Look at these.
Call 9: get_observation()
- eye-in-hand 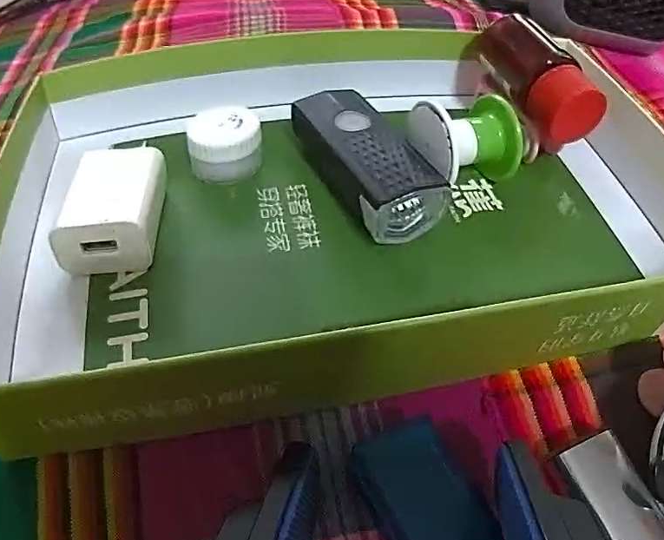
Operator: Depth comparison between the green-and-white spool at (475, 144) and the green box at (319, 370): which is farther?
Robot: The green-and-white spool
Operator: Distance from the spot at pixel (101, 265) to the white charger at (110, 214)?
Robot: 18 millimetres
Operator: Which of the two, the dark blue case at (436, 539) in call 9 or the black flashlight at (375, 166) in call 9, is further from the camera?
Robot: The black flashlight
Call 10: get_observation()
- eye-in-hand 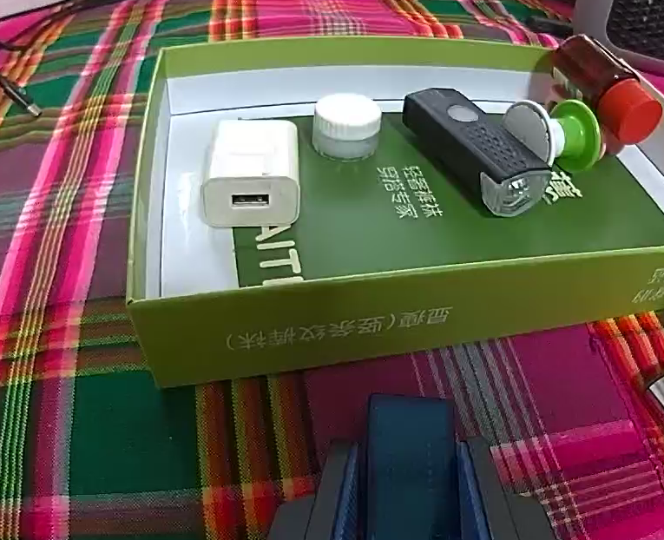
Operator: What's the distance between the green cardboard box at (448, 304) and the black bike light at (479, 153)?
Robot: 75 millimetres
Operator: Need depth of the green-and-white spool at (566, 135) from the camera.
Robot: 203 millimetres
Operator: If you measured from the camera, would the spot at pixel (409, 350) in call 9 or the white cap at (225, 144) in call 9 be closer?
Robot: The spot at pixel (409, 350) in call 9
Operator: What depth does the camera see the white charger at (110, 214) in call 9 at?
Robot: 149 millimetres
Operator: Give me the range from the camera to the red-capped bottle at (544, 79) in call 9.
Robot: 178 millimetres
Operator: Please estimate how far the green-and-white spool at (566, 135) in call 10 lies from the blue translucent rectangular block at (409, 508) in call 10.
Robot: 166 millimetres
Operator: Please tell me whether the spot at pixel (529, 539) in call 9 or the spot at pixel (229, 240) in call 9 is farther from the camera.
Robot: The spot at pixel (229, 240) in call 9
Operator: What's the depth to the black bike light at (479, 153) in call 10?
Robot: 186 millimetres
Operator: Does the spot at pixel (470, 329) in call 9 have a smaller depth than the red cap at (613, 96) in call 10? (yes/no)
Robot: Yes
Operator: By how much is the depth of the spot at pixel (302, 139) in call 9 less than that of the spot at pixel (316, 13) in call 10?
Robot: 142 millimetres
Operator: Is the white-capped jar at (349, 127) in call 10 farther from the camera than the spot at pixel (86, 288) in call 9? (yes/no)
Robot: Yes
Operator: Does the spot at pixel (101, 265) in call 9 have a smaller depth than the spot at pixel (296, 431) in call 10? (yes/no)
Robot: No
